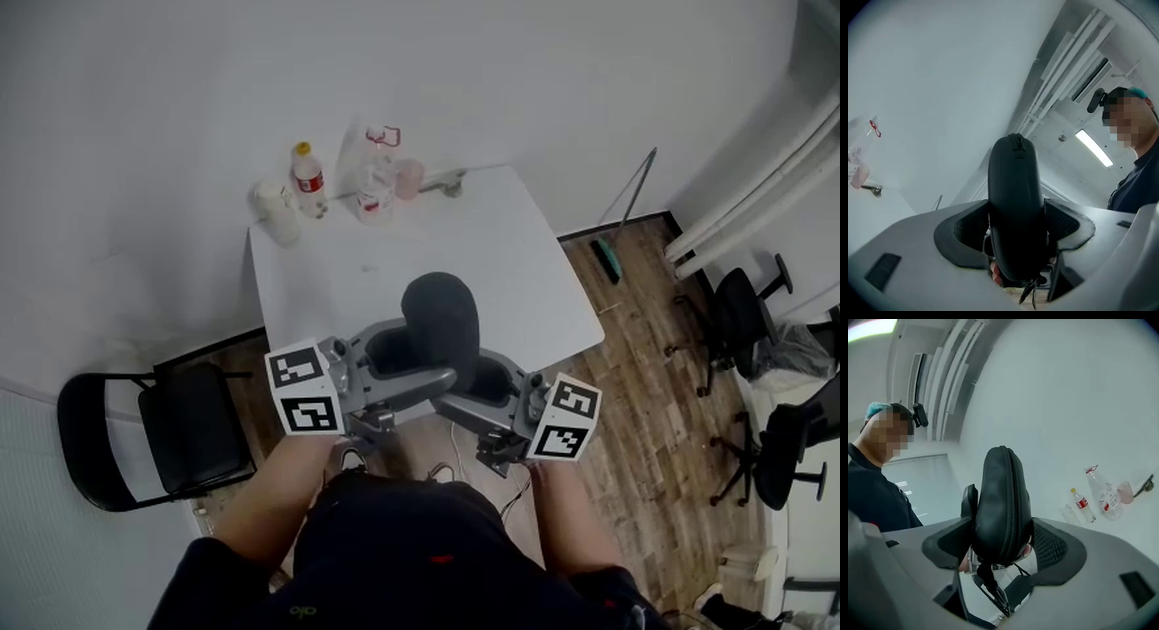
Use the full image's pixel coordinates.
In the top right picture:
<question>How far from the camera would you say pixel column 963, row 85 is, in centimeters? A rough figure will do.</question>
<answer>50 cm</answer>
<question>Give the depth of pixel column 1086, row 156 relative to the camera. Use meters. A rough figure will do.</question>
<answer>2.10 m</answer>
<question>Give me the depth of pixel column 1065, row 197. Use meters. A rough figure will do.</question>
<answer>1.99 m</answer>
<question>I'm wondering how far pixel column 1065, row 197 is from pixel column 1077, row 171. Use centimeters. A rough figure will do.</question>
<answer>136 cm</answer>
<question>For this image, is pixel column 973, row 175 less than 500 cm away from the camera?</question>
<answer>yes</answer>
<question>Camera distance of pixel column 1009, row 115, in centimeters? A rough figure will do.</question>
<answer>179 cm</answer>
